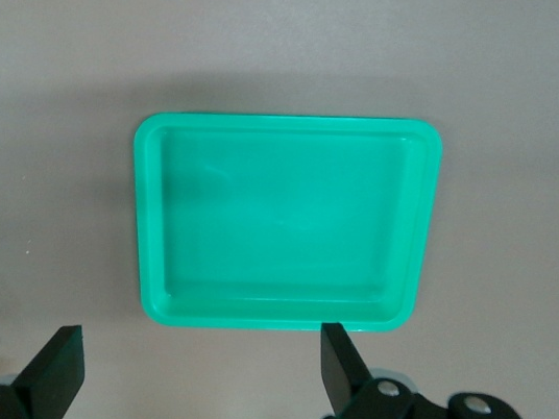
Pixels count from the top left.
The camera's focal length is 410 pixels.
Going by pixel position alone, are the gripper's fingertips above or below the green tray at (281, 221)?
The gripper's fingertips appear below the green tray at (281, 221) in the photo.

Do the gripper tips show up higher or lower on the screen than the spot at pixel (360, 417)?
The gripper tips are higher in the picture.

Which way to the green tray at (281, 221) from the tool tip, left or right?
To bring the tool in line with the green tray at (281, 221), nudge it right.

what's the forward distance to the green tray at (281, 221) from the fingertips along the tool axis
Measured along the approach axis, the fingertips are short of the green tray at (281, 221) by 32.2 centimeters.

